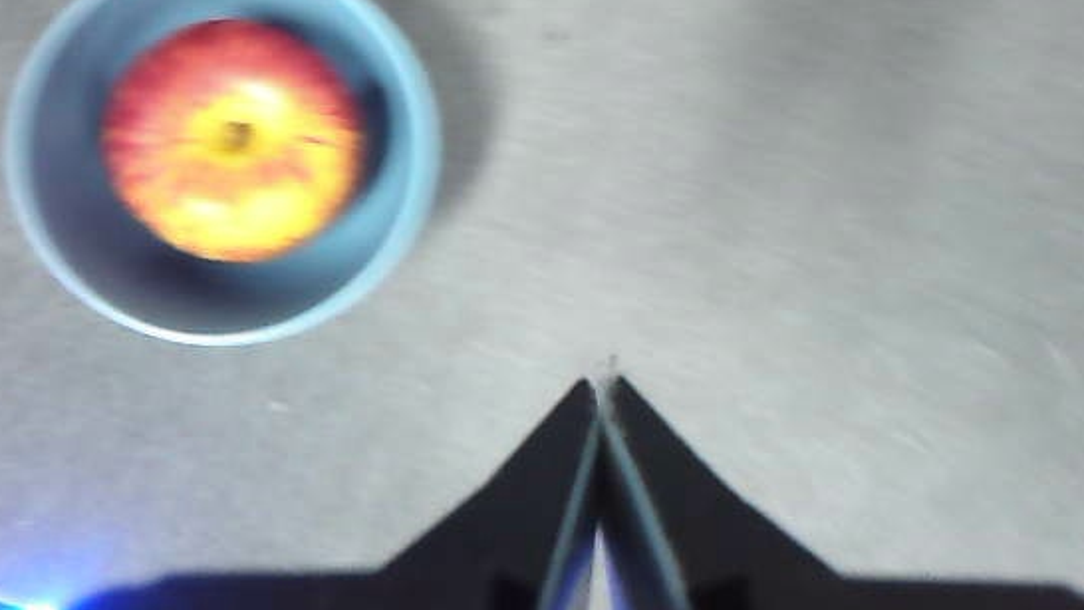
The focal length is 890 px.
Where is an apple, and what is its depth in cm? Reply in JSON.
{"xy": [235, 130], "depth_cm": 26.9}
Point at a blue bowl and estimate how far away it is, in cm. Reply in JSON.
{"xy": [145, 285], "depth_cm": 28.7}
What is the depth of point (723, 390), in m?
0.351
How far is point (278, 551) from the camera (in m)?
0.325
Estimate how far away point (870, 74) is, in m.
0.363
